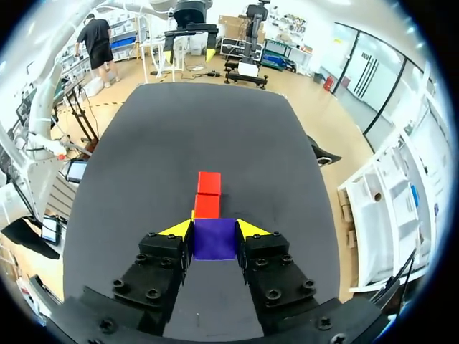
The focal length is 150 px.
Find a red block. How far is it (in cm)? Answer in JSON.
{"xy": [209, 180], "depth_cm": 19.3}
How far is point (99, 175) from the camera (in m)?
0.301
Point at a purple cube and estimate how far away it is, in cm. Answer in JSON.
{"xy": [214, 233], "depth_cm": 10.4}
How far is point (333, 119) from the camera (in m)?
2.040
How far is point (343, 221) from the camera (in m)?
1.061
